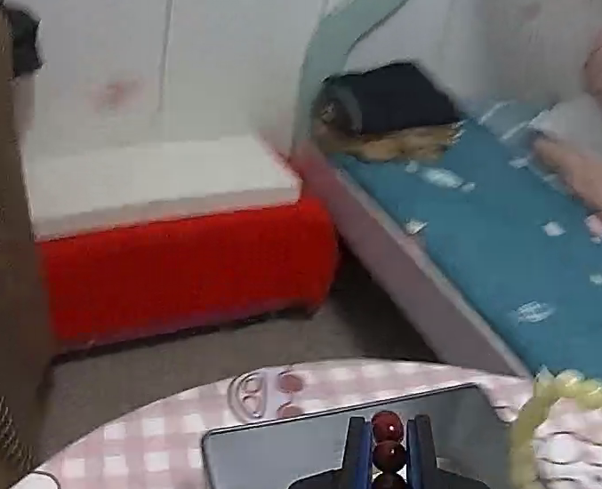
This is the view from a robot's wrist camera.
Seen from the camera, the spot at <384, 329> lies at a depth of 1.46m.
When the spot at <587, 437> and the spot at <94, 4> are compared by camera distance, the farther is the spot at <94, 4>.
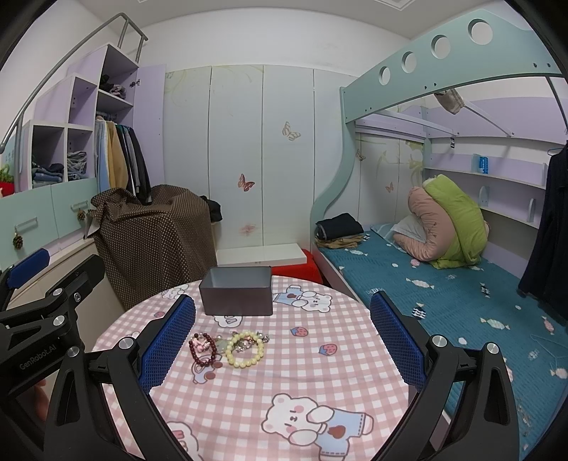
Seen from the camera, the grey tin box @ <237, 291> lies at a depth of 0.41m.
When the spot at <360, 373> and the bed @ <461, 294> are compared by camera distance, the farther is the bed @ <461, 294>.
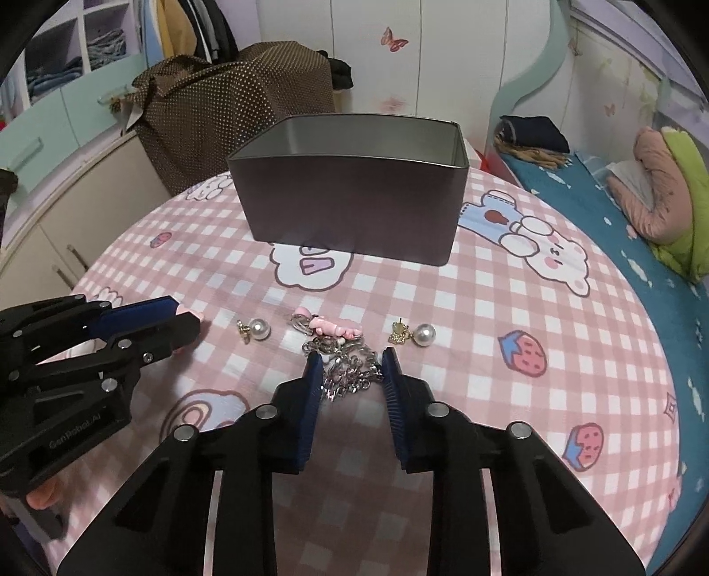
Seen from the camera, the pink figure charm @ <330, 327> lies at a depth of 0.14m.
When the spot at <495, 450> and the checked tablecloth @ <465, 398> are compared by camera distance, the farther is the checked tablecloth @ <465, 398>.
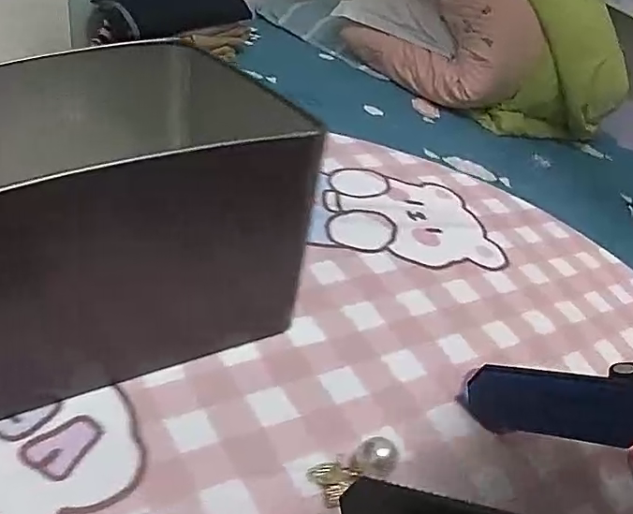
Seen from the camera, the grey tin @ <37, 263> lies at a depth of 0.12m.
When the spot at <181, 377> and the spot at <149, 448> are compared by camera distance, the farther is the spot at <181, 377>.
